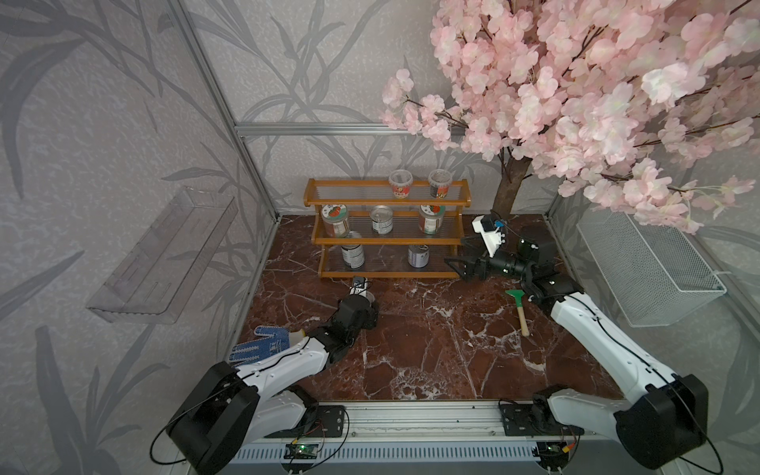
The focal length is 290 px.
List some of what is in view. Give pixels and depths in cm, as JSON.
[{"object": "green scraper wooden handle", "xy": [525, 329], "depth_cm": 89.7}]
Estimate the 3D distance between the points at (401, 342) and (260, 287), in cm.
52.5
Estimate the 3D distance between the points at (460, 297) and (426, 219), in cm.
29.5
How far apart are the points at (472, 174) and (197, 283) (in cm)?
94.5
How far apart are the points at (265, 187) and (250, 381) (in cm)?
86.1
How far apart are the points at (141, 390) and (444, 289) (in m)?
0.826
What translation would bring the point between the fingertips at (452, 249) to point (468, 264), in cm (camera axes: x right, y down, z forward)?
1.8, 3.0, -9.6
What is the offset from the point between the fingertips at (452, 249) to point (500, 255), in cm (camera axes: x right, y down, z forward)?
9.5, 1.0, -7.8
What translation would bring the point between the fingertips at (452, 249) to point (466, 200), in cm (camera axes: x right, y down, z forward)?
6.2, -13.6, 11.3
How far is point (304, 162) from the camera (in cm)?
108.0
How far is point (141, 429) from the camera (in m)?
0.641
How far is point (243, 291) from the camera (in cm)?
105.5
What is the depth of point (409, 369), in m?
0.835
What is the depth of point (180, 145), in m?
0.760
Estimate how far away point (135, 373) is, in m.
0.630
